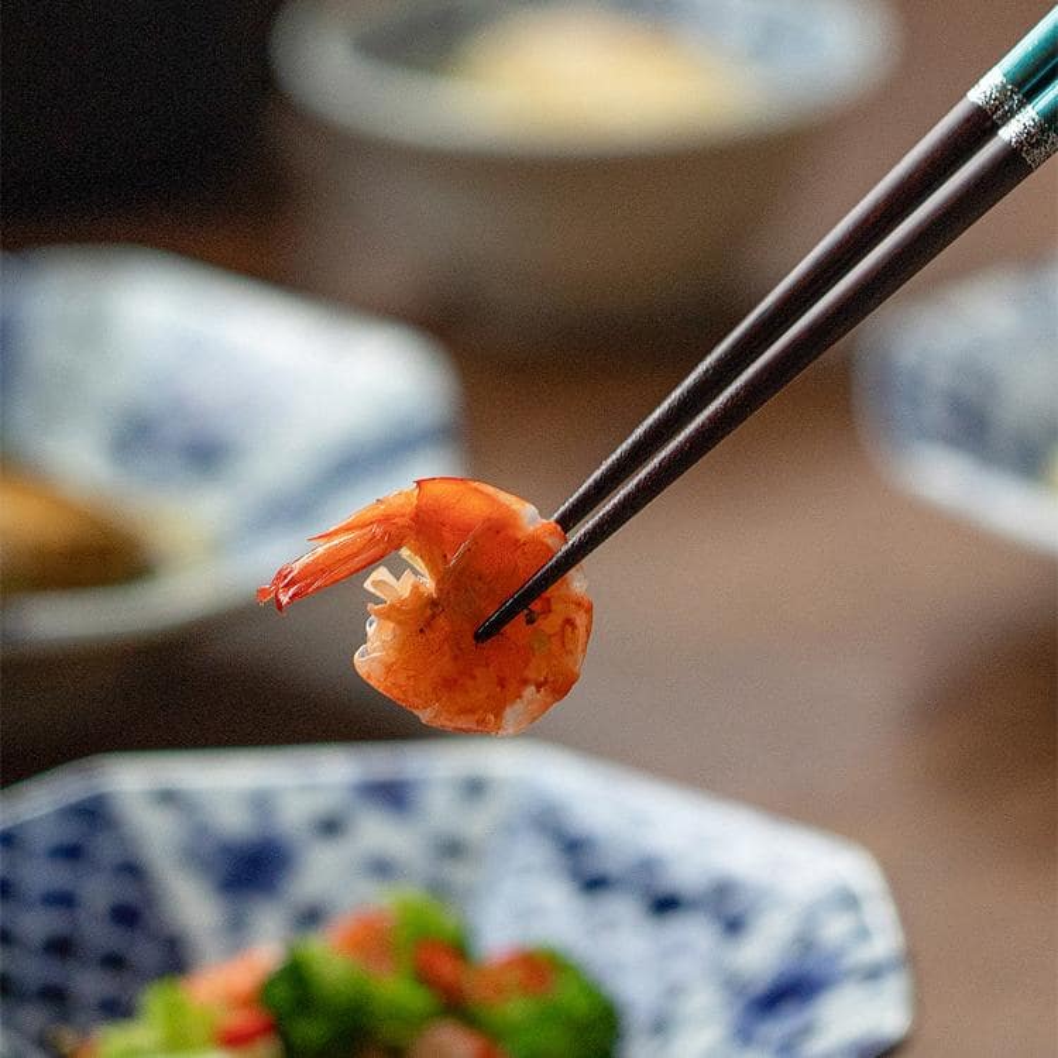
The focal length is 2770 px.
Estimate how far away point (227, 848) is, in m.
0.539
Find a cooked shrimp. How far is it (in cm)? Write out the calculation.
Pixel: (452, 603)
Edge pixels: (336, 526), (570, 684)
Span in pixels = √((570 - 336)² + (684 - 526)²) = 282 px
Physical span ≈ 4.3 cm
Distance from the camera = focal length × physical span / span in pixels = 2770 × 4.3 / 282 = 42.2 cm
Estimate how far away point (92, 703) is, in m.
0.630
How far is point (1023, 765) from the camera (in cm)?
61.0
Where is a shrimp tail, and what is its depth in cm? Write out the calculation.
Pixel: (344, 550)
Edge pixels: (263, 603), (414, 504)
Span in pixels = √((414 - 263)² + (603 - 504)²) = 181 px
Physical span ≈ 2.7 cm
Distance from the camera = focal length × physical span / span in pixels = 2770 × 2.7 / 181 = 41.3 cm
